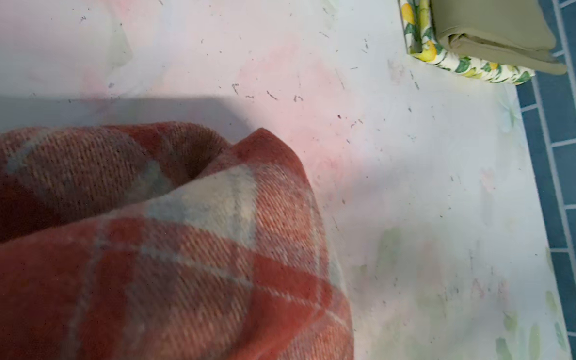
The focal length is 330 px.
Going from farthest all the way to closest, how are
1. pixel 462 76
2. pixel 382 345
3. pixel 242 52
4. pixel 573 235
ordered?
pixel 573 235 > pixel 462 76 > pixel 382 345 > pixel 242 52

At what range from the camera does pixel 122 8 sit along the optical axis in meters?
0.177

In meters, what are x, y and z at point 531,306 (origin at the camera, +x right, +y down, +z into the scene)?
(0.342, 0.171, 0.528)

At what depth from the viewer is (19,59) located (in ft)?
0.456

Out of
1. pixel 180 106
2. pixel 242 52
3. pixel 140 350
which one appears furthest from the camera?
pixel 242 52

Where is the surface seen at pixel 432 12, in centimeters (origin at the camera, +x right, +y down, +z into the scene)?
(15.0, -16.7, 38.7)

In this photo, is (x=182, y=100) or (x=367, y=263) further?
(x=367, y=263)

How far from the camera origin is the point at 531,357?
50.0 centimetres

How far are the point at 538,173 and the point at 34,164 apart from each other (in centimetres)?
70.2

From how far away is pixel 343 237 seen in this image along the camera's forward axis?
276 millimetres

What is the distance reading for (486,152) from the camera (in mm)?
498

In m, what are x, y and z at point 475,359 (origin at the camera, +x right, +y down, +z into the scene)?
(0.202, 0.186, 0.395)

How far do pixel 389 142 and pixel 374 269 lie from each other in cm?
11.6

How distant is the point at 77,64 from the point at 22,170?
0.066 metres

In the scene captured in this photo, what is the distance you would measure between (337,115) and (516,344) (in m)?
0.398

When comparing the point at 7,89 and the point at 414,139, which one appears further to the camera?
the point at 414,139

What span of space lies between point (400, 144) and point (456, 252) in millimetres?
139

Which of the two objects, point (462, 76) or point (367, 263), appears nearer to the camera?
point (367, 263)

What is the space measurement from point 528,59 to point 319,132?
0.348m

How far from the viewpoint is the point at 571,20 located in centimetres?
56.0

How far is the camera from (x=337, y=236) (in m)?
0.272

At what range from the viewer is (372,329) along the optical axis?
285 millimetres

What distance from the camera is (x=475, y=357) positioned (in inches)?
15.56
